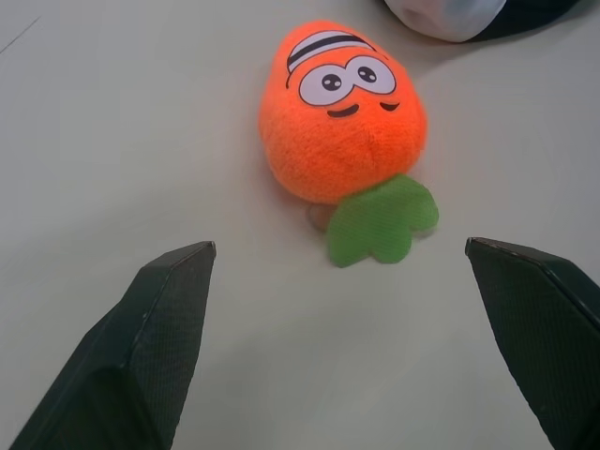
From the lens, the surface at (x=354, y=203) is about 15.6 centimeters away.
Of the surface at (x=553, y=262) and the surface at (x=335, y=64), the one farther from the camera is the surface at (x=335, y=64).
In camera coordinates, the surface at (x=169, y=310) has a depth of 6.9 centimeters.
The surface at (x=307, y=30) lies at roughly 17.6 centimeters from the camera.
